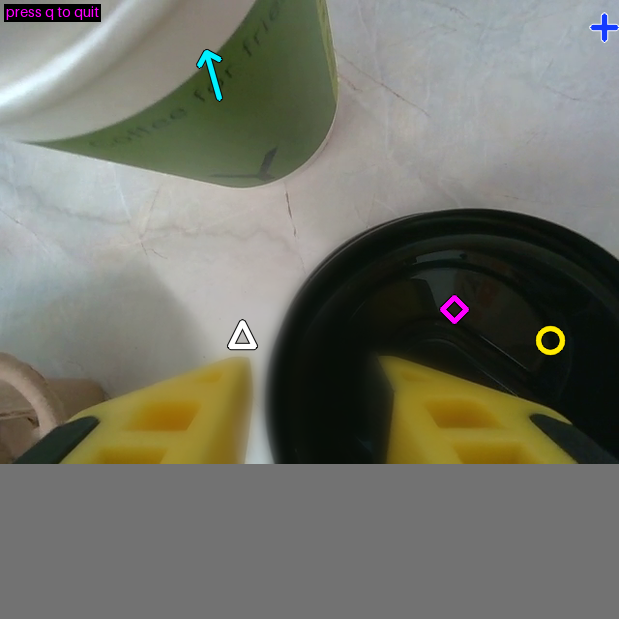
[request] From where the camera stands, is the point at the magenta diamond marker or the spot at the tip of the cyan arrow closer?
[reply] the spot at the tip of the cyan arrow
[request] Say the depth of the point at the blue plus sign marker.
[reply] approx. 125 mm
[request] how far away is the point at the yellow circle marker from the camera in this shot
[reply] approx. 108 mm
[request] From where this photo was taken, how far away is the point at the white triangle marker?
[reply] approx. 151 mm
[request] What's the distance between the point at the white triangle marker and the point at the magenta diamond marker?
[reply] approx. 81 mm
